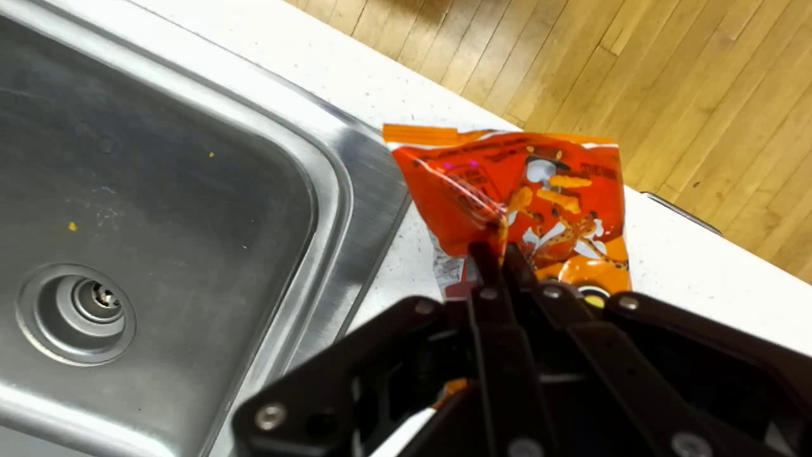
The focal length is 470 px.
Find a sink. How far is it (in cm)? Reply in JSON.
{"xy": [158, 216], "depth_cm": 43.6}
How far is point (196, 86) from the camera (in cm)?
29.2
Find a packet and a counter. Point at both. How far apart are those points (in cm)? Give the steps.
Packet: at (571, 191), depth ≈ 17.1 cm
Counter: at (691, 285), depth ≈ 34.2 cm
Gap in the image plane ≈ 15.8 cm
Depth gap = 34.2 - 17.1 = 17.1 cm
Total distance = √(gap in the image plane² + depth gap²) = √(15.8² + 17.1²) = 23.3 cm
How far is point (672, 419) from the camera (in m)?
0.07
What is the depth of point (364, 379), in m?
0.10
